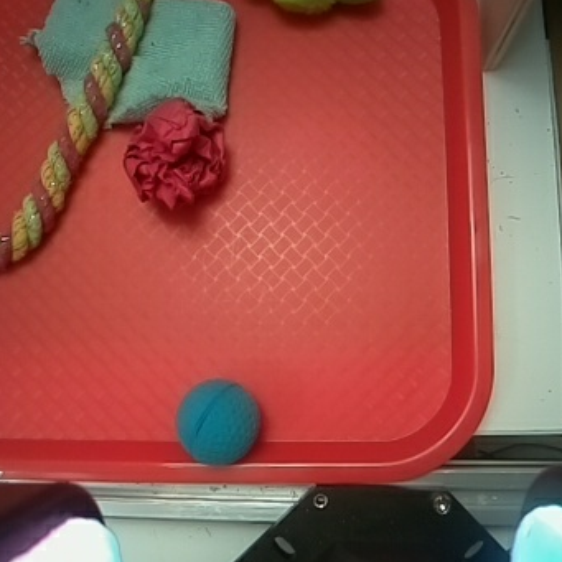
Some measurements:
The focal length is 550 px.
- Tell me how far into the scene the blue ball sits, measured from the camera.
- About 10.4 inches.
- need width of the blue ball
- Around 1.6 inches across.
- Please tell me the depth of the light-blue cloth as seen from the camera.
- Roughly 11.8 inches.
